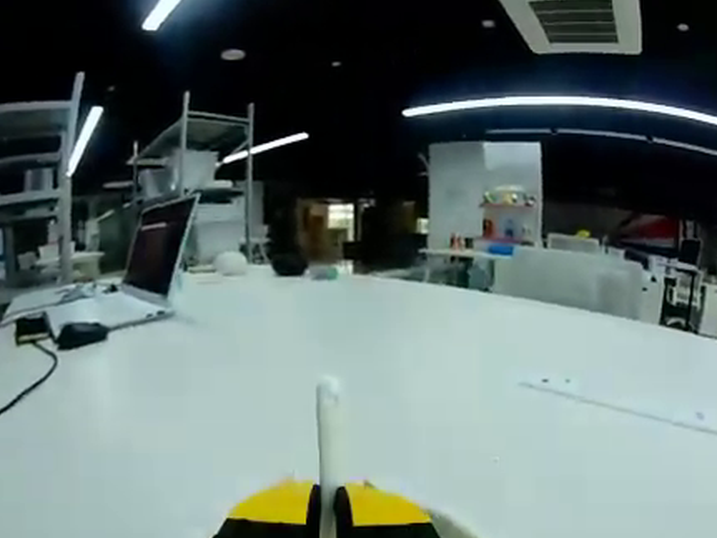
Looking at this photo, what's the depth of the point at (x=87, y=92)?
265.8 cm.
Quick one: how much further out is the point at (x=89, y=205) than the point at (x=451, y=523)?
478.2 cm.
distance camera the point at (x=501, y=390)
36.1 cm.
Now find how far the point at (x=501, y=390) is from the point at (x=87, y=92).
441.5 cm.
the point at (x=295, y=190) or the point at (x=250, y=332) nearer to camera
The point at (x=250, y=332).
